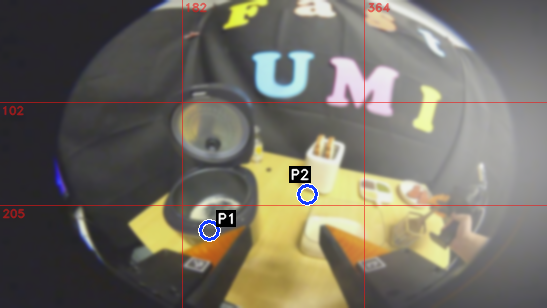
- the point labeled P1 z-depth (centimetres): 24.5
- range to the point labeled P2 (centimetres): 55.8
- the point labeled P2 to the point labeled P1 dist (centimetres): 40.6
